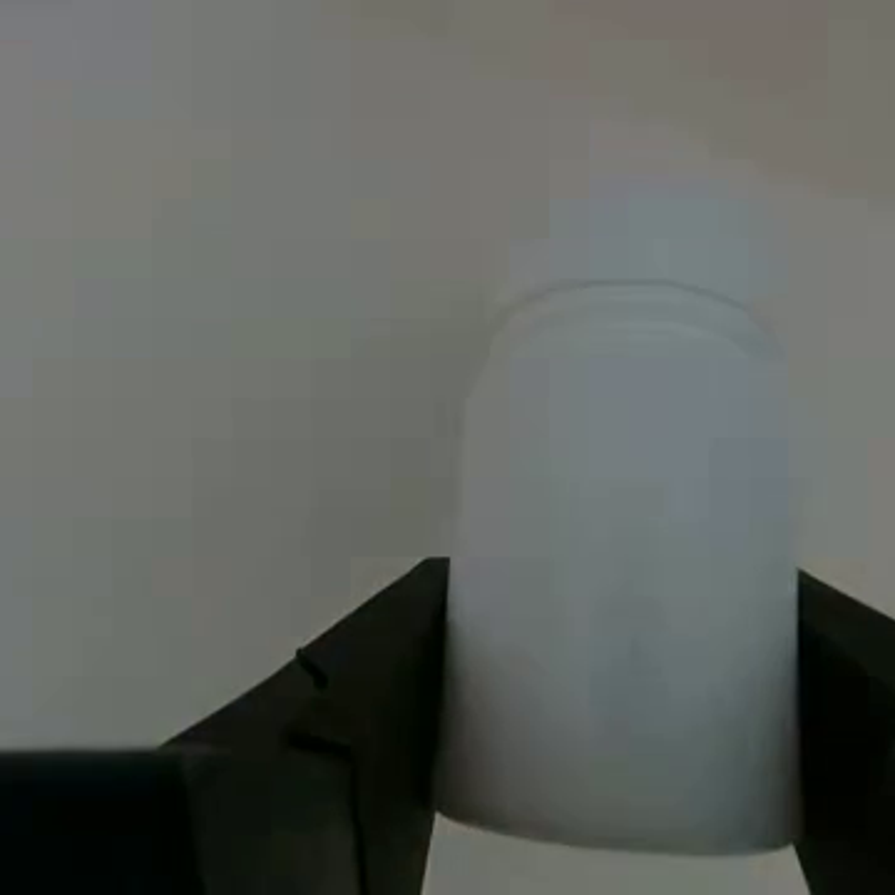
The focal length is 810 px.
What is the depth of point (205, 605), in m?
0.131
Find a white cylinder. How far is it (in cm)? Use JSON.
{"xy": [617, 737], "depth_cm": 7.6}
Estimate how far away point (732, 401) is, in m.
0.088
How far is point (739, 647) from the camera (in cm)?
8.0
